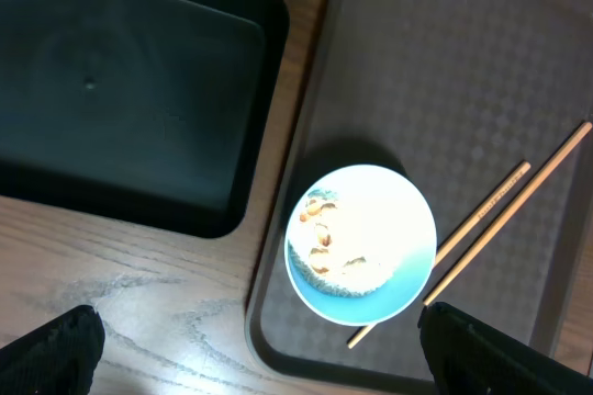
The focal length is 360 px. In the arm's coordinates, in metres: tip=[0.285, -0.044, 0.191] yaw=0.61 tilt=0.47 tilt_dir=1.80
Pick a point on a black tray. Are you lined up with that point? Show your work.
Black tray: pixel (457, 83)
Going straight down, the gripper lands at: (212, 235)
Gap right in the image ~ 0.220 m
Gap up in the image ~ 0.135 m
Image right, in the arm's axes = (cos(yaw), sin(yaw)) = (cos(0.61), sin(0.61)) = (0.820, 0.573)
Image up, in the arm's axes = (-sin(yaw), cos(yaw)) = (-0.573, 0.820)
Move = gap right * image right + gap up * image up = 0.220 * (0.820, 0.573) + 0.135 * (-0.573, 0.820) = (0.103, 0.237) m
Target = tip + move = (0.285, -0.044) + (0.103, 0.237) = (0.388, 0.193) m
Distance to move = sqrt(0.103**2 + 0.237**2) = 0.258 m
Lined up (within 0.02 m)? 0.258 >= 0.02, so no
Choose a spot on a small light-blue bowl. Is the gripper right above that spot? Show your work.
Small light-blue bowl: pixel (403, 230)
Going straight down, the gripper lands at: (212, 235)
Gap right in the image ~ 0.155 m
Gap up in the image ~ 0.004 m
Image right, in the arm's axes = (cos(yaw), sin(yaw)) = (cos(0.61), sin(0.61)) = (0.820, 0.573)
Image up, in the arm's axes = (-sin(yaw), cos(yaw)) = (-0.573, 0.820)
Move = gap right * image right + gap up * image up = 0.155 * (0.820, 0.573) + 0.004 * (-0.573, 0.820) = (0.125, 0.092) m
Target = tip + move = (0.285, -0.044) + (0.125, 0.092) = (0.410, 0.048) m
Distance to move = sqrt(0.125**2 + 0.092**2) = 0.155 m
Lined up (within 0.02 m)? 0.155 >= 0.02, so no
